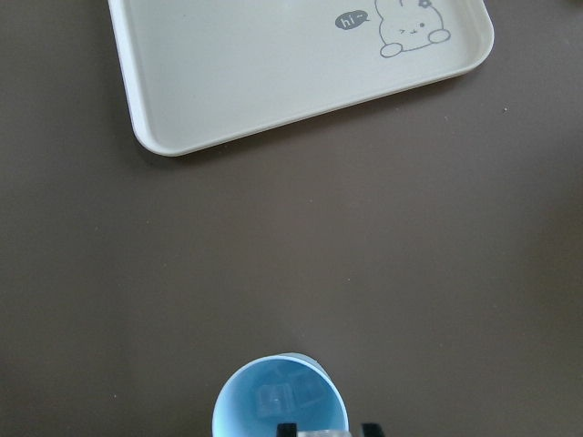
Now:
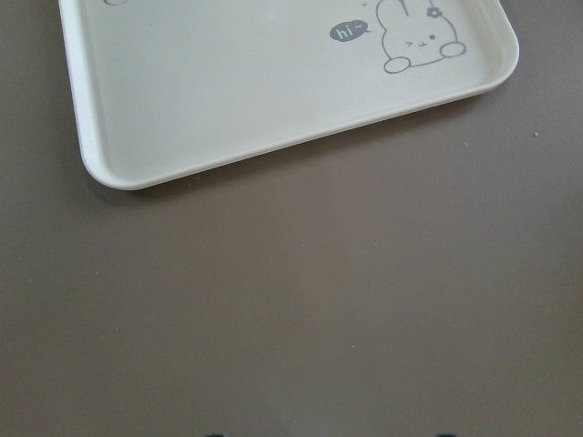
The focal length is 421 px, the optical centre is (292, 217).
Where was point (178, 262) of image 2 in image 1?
[212, 214]
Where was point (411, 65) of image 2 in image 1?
[403, 49]
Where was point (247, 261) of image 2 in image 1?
[266, 213]
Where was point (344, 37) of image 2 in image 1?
[347, 26]
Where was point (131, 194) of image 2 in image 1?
[173, 160]
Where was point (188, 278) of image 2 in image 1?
[220, 226]
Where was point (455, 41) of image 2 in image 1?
[442, 28]
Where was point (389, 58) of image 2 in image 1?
[384, 44]
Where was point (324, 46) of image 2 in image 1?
[330, 34]
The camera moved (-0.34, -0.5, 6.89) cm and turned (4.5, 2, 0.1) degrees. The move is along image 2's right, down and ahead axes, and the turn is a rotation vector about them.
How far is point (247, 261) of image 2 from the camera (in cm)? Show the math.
Match in image 1: (266, 213)
Lens distortion: small
Corrected for the turn = (266, 213) rotated by (-4.5, -2, -0.1) degrees = (251, 246)
Shift in y = 246 - 261 = -15 px
Pixels from centre = 246 - 217 = 29 px
Depth = (focal length * move down - pixels from centre * move ahead) / shift = (421 * (-0.5) - 29 * 6.89) / (-15) = (-210.5 - 199.81) / (-15) = -410.31 / (-15) = 27.4 cm
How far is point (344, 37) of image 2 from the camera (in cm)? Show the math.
Match in image 1: (347, 26)
Lens distortion: small
Corrected for the turn = (347, 26) rotated by (-4.5, -2, -0.1) degrees = (330, 65)
Shift in y = 65 - 37 = 28 px
Pixels from centre = 65 - 217 = -152 px
Depth = (focal length * move down - pixels from centre * move ahead) / shift = (421 * (-0.5) - (-152) * 6.89) / 28 = (-210.5 - (-1047.28)) / 28 = 836.78 / 28 = 29.9 cm
